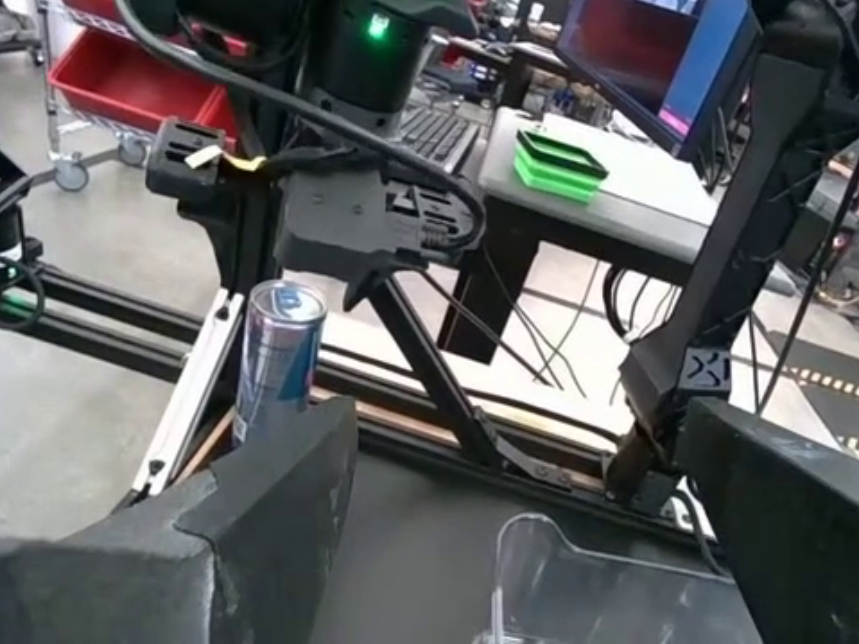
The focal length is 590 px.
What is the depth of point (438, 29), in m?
0.284
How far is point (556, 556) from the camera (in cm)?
35.6
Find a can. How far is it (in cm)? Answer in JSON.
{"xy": [287, 304], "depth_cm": 40.0}
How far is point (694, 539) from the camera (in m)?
0.502
